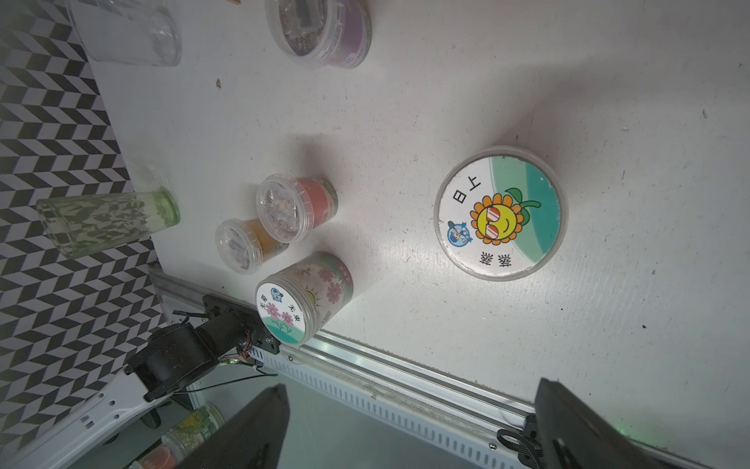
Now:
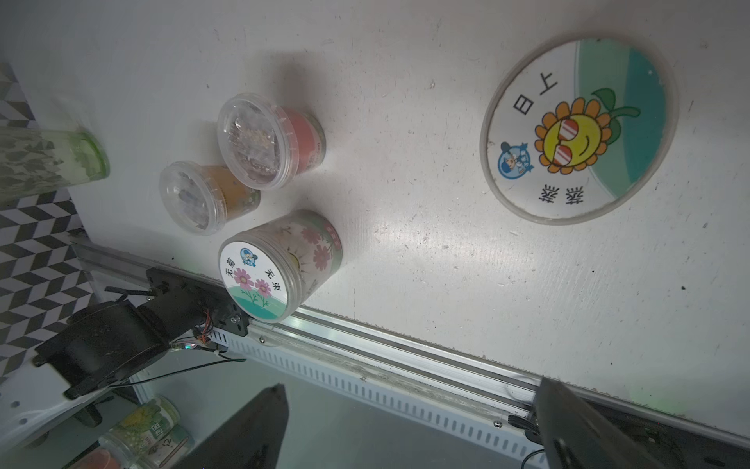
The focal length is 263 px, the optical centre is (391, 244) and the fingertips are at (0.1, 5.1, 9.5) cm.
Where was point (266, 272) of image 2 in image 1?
[289, 307]
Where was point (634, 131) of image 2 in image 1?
[539, 217]
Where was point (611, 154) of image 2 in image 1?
[525, 232]
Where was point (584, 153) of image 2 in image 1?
[507, 231]
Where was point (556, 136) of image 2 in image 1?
[485, 219]
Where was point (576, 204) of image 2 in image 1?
[506, 267]
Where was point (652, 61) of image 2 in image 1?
[542, 172]
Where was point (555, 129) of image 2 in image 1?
[484, 214]
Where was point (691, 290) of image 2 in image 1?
[652, 329]
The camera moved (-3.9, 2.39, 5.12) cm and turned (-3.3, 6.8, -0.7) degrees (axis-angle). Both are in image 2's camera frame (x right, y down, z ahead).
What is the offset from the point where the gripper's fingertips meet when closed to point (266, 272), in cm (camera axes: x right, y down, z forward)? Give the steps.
Same point in image 1: (289, 307)
Lens distortion: small, but non-square pixels can throw off triangulation
Depth ≈ 22.9 cm
Right of the camera ≈ -11.0 cm
Down from the camera ≈ 2.3 cm
Offset = (right, down, depth) - fingertips = (-11.0, 2.3, 22.9) - (0.1, 5.1, 9.5) = (-11.1, -2.8, 13.4) cm
Between the fingers? no
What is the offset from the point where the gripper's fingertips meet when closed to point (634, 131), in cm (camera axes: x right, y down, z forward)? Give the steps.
Same point in image 1: (539, 217)
Lens distortion: small
Corrected for the turn = (539, 217) rotated by (3.3, -6.8, 0.7) degrees = (502, 205)
Shift in x = 502 - 634 = -132 px
Pixels from centre = 502 - 391 = 111 px
Depth = (focal length * move right - pixels from centre * move ahead) / shift = (263 * (-3.9) - 111 * 5.12) / (-132) = (-1025.7 - 568.32) / (-132) = -1594.02 / (-132) = 12.1 cm
Right of the camera ≈ 11.1 cm
Down from the camera ≈ -4.9 cm
Offset = (right, down, depth) - fingertips = (11.1, -4.9, 12.1) - (0.1, 5.1, 9.5) = (11.0, -10.0, 2.6) cm
Between the fingers? no
